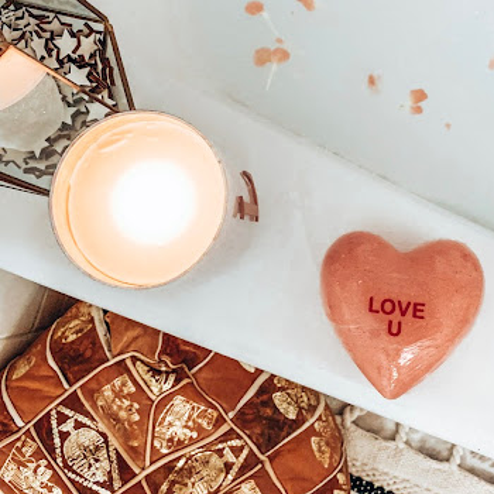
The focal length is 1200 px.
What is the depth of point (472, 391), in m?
0.584
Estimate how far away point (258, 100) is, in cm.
76.3
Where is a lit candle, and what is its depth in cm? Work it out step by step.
Position in the image: (139, 199)
Endpoints: (74, 261), (202, 136)
Size in the image = √((202 - 74)² + (261 - 136)²) = 179 px
Actual size ≈ 8.7 cm
Depth = focal length × actual size / size in the image = 1200 × 8.7 / 179 = 58.3 cm
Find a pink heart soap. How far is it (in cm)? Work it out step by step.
Position in the image: (400, 305)
Endpoints: (322, 297), (476, 312)
Size in the image = √((476 - 322)² + (312 - 297)²) = 155 px
Actual size ≈ 7.5 cm
Depth = focal length × actual size / size in the image = 1200 × 7.5 / 155 = 58.1 cm
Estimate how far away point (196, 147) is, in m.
0.576
